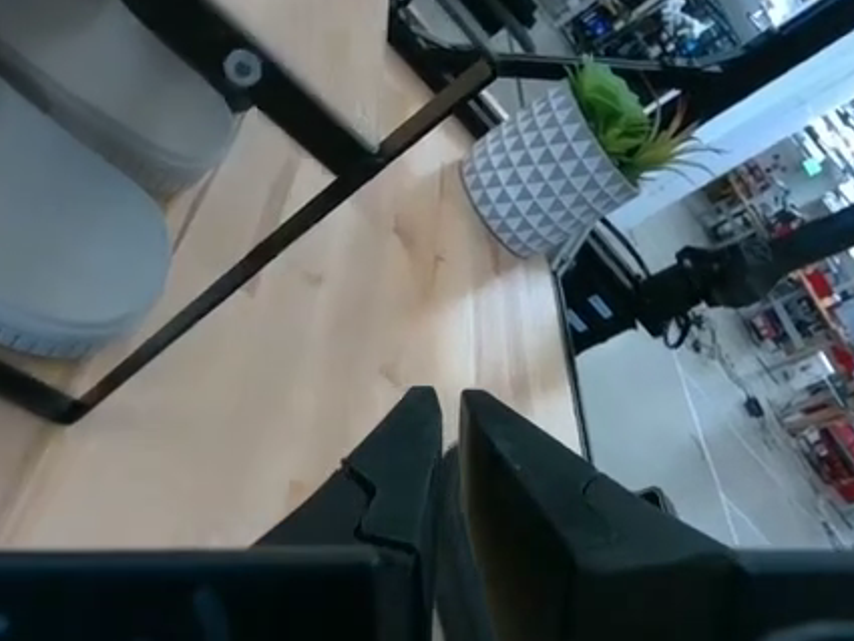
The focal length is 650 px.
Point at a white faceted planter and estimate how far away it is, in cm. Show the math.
Location: (543, 181)
Edge pixels: (482, 219), (596, 141)
Span in the image = sqrt((596 - 482)**2 + (219 - 141)**2) = 138 px
Actual span ~ 11.7 cm
Distance = focal length * actual span / span in the image = 650 * 11.7 / 138 = 55.1 cm
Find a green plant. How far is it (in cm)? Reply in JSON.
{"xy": [652, 147], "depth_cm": 55.3}
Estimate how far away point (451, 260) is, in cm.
48.3
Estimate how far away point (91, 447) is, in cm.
20.7
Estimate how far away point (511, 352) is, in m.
0.484
